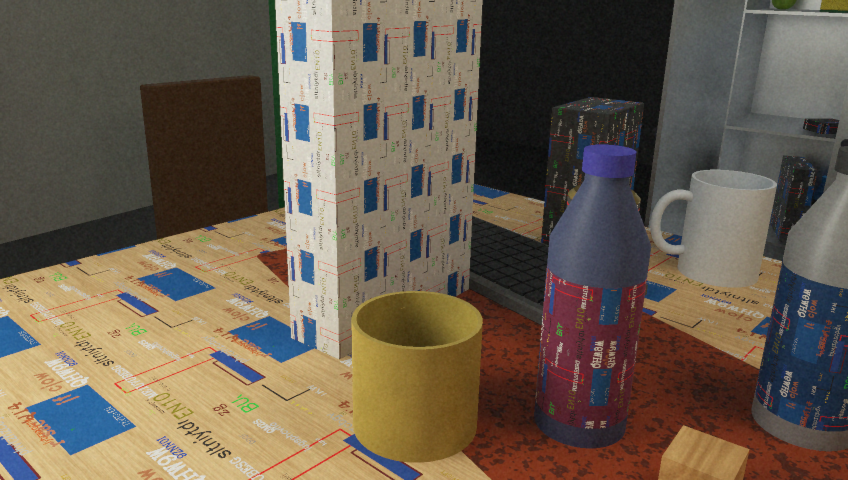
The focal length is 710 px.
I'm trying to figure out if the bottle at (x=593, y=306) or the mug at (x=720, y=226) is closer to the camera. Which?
the bottle
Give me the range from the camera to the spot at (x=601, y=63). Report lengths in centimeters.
409.0 cm
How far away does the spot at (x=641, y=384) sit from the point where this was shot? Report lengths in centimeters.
52.6 cm
